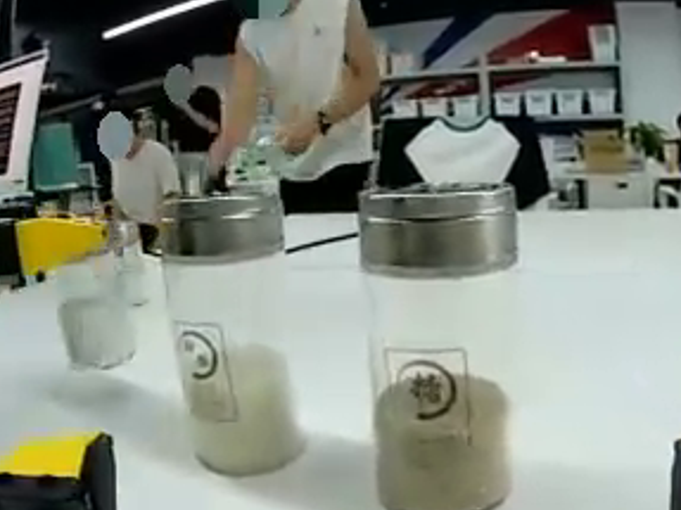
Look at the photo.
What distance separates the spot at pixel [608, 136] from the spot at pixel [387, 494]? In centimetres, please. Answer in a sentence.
The straight-line distance between the spot at pixel [608, 136] and the spot at pixel [387, 494] is 285.7 cm.
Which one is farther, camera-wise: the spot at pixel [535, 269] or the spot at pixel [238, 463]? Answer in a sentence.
Of the spot at pixel [535, 269] and the spot at pixel [238, 463], the more distant from the viewpoint is the spot at pixel [535, 269].
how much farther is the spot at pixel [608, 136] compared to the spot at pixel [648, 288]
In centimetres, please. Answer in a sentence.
Seen from the camera, the spot at pixel [608, 136] lies further off than the spot at pixel [648, 288] by about 207.6 cm.
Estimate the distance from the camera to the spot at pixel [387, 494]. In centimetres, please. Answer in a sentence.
The spot at pixel [387, 494] has a depth from the camera of 17.5 cm.
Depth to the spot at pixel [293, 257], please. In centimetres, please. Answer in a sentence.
The spot at pixel [293, 257] is at a depth of 72.0 cm.
